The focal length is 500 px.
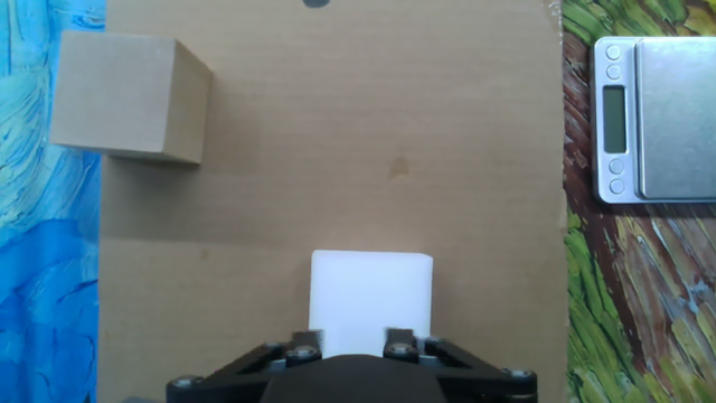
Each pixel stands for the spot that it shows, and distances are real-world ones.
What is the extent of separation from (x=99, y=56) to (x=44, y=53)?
93 mm

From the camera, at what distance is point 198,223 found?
0.311m

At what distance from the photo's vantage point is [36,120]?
31.1 centimetres

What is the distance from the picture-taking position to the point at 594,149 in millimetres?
320

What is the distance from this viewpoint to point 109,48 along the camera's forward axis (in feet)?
0.825

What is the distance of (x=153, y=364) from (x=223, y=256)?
0.076m

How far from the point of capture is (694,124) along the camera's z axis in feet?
1.037

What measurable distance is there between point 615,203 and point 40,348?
36.2 centimetres

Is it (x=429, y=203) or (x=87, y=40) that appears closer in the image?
(x=87, y=40)

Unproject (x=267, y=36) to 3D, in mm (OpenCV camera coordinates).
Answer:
(-58, -100, 316)

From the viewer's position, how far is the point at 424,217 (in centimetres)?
31.6

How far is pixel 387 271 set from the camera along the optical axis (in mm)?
287

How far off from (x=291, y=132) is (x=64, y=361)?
7.61 inches

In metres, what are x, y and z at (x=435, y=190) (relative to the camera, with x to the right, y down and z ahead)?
(0.047, -0.004, 0.316)

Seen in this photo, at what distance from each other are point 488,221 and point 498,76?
0.300 ft

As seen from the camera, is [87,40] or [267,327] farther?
[267,327]

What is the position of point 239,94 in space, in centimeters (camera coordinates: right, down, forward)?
(-7.5, -6.4, 31.4)

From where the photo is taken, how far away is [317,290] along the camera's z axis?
0.283m

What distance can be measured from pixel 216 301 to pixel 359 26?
19.2cm

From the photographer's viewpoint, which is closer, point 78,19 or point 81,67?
point 81,67

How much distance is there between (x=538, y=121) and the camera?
0.321m
